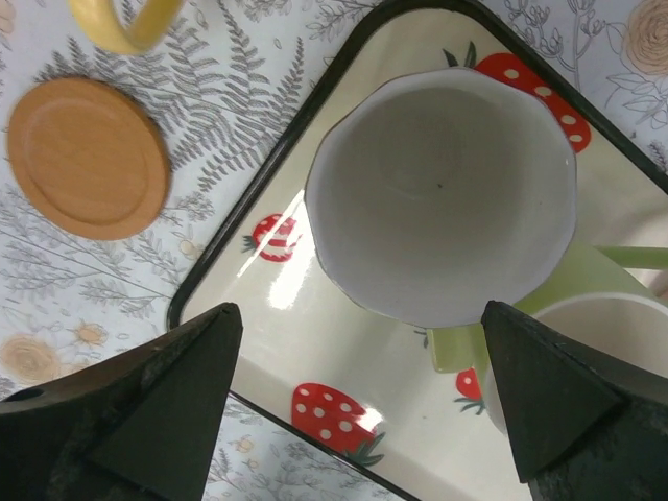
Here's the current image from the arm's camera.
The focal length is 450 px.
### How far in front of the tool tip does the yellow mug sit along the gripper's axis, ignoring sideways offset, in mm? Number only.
74

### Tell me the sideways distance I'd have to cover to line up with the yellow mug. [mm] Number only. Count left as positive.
+78

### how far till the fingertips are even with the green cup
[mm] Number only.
27

